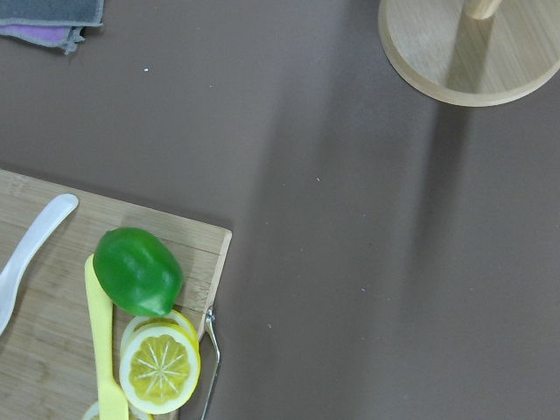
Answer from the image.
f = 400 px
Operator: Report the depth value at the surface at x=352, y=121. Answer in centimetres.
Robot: Somewhere near 32.6 centimetres.
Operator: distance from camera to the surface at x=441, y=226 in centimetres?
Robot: Approximately 30.5 centimetres.
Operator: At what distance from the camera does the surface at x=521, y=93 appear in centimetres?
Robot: Roughly 30.7 centimetres from the viewpoint.
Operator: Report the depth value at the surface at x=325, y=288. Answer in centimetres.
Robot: Roughly 30.9 centimetres from the viewpoint.
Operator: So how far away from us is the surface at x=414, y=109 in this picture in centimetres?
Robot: Close to 32.0 centimetres.
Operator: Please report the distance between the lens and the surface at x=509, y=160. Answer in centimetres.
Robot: Somewhere near 30.5 centimetres.
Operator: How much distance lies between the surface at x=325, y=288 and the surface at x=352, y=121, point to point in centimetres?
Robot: I'd say 13.4 centimetres.
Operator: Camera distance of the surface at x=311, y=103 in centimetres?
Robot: Maybe 33.2 centimetres.
